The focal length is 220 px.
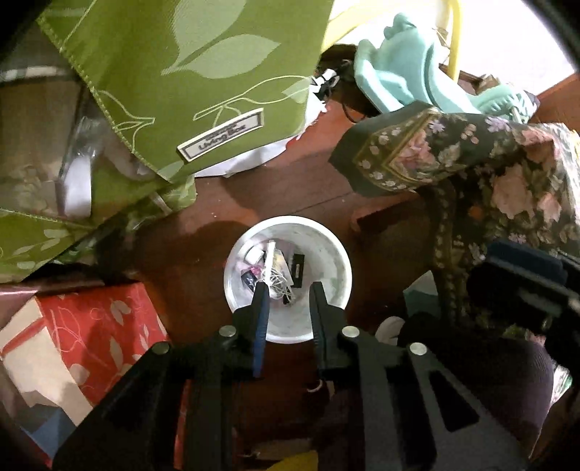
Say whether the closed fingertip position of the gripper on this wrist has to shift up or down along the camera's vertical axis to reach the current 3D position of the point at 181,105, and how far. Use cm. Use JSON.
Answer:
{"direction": "up", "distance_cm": 9.9}

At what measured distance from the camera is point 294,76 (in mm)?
113

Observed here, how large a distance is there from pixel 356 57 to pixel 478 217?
0.591m

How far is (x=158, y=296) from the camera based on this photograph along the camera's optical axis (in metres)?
0.443

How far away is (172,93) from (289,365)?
572mm

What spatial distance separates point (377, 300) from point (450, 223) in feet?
1.175

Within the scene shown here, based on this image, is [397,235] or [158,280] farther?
[397,235]

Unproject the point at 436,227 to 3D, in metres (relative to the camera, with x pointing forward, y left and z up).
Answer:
(0.267, -0.207, 0.009)

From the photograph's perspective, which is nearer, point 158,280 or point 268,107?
point 268,107

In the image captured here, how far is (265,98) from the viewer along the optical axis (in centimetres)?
11.9

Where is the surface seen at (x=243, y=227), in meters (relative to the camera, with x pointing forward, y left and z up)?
(0.502, 0.107, 0.014)

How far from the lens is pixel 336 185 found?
557 mm

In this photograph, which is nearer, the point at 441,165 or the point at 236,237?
the point at 441,165

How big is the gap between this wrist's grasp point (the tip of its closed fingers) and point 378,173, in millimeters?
174

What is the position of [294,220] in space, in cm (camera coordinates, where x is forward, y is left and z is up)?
(31.9, -0.6, 1.9)

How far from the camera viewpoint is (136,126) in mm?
84

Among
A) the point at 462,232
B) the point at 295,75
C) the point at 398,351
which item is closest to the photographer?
the point at 398,351

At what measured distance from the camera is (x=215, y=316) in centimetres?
46.5

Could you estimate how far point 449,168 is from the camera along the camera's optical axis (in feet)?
0.608

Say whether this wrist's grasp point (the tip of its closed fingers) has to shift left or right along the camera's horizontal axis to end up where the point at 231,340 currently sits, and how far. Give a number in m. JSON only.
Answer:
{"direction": "left", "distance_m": 0.022}

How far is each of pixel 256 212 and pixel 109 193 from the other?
14.83 inches

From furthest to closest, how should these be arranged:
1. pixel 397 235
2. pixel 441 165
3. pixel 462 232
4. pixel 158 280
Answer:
pixel 397 235 > pixel 158 280 > pixel 462 232 > pixel 441 165

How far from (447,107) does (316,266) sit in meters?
0.627

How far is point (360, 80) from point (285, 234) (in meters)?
0.467

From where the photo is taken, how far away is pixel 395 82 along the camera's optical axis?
469 millimetres

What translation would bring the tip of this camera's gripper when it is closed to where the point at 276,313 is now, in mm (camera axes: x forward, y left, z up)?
(298, 28, -125)

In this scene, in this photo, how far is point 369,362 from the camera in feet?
0.198
